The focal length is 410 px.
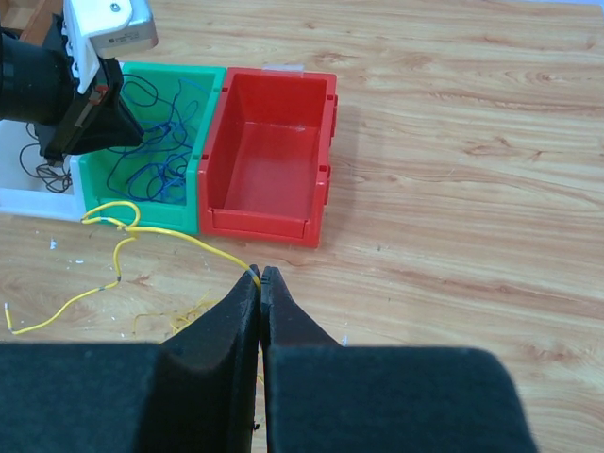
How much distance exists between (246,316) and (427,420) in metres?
0.068

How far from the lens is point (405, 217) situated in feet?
1.440

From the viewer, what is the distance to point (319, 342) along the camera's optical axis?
0.258 feet

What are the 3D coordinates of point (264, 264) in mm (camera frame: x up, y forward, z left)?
(-39, 418, 39)

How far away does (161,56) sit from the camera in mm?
566

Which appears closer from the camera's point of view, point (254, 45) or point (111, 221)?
point (111, 221)

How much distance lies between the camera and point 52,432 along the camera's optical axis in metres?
0.028

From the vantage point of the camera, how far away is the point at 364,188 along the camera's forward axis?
457 millimetres

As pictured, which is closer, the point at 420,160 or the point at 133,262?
the point at 133,262

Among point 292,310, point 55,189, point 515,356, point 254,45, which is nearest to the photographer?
point 292,310

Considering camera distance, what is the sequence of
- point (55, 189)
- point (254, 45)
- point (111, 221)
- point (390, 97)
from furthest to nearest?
point (254, 45) > point (390, 97) > point (55, 189) > point (111, 221)

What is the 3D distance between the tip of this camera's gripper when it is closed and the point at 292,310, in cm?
5.0

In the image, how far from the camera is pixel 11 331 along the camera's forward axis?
15.35 inches

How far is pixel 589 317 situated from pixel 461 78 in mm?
314

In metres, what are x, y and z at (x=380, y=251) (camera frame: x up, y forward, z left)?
(-0.026, 0.422, -0.080)

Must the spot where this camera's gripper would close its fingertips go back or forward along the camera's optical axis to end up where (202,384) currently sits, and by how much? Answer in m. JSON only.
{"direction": "back", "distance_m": 0.105}

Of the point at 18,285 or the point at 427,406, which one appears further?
the point at 18,285

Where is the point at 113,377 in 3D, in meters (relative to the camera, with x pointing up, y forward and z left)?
(-0.012, 0.031, 0.015)

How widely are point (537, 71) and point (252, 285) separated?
0.562 meters

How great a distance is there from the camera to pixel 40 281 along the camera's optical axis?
414mm

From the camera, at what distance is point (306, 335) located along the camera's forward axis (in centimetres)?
8.3

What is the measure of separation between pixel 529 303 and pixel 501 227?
0.081 meters

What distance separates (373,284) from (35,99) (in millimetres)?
325

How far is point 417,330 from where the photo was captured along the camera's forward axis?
38.4cm

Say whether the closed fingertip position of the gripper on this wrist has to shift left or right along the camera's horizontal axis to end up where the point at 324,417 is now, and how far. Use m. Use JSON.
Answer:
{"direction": "right", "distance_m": 0.016}

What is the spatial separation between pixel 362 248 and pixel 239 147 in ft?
0.621

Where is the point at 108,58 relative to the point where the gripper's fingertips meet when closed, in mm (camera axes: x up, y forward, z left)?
(131, 114, 116)
